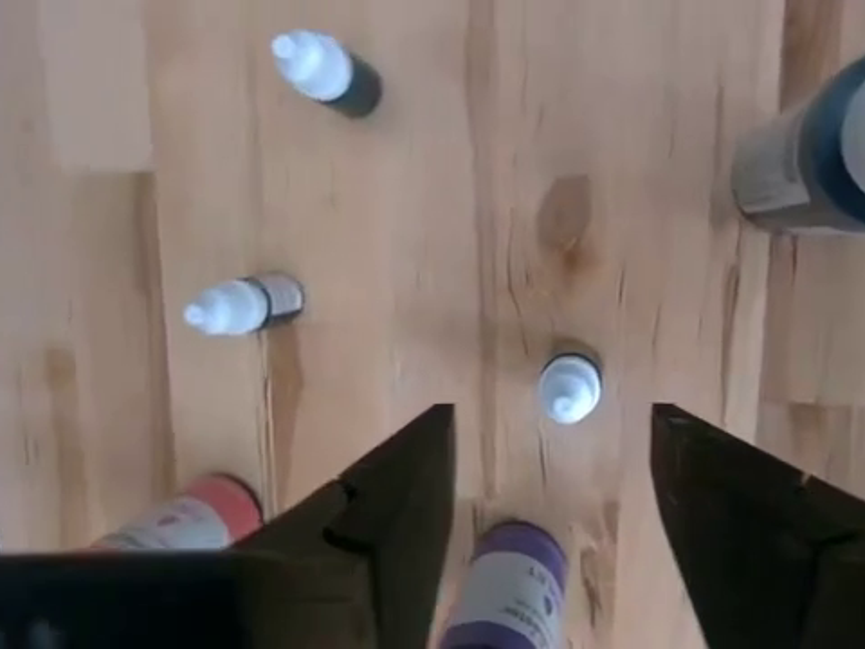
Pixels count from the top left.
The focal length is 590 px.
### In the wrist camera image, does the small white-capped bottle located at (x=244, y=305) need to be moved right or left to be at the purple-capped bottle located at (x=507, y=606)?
right

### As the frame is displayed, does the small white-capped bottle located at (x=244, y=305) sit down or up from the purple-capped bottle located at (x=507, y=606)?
up

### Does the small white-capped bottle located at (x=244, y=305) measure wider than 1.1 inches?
No.

